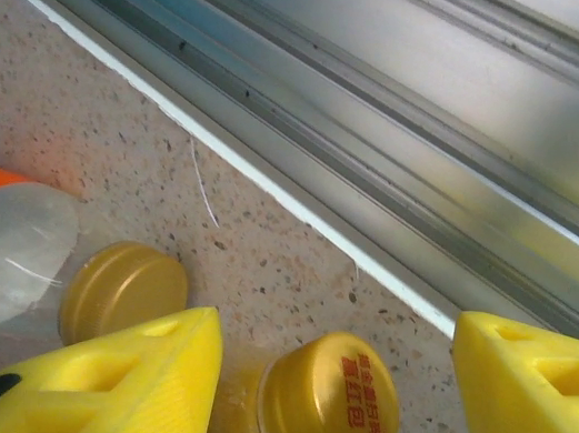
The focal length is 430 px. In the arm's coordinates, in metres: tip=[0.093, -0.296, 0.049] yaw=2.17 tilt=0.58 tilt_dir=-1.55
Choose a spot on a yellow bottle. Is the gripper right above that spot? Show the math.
Yellow bottle: at (328, 392)
Spot straight below the gripper: (399, 274)
Gap right in the image ≈ 0.000 m
Gap up in the image ≈ -0.012 m
Image right, in the arm's axes = (cos(yaw), sin(yaw)) = (cos(2.17), sin(2.17)) = (-0.564, 0.826)
Image up, in the arm's axes = (-sin(yaw), cos(yaw)) = (-0.826, -0.564)
Move = gap right · image right + gap up · image up = 0.000 · (-0.564, 0.826) + (-0.012) · (-0.826, -0.564) = (0.010, 0.007) m
New position = tip + move = (0.093, -0.296) + (0.010, 0.007) = (0.103, -0.289) m
Length of the move = √(0.010² + 0.007²) = 0.012 m
Lined up (within 0.02 m)? 0.012 < 0.02, so yes
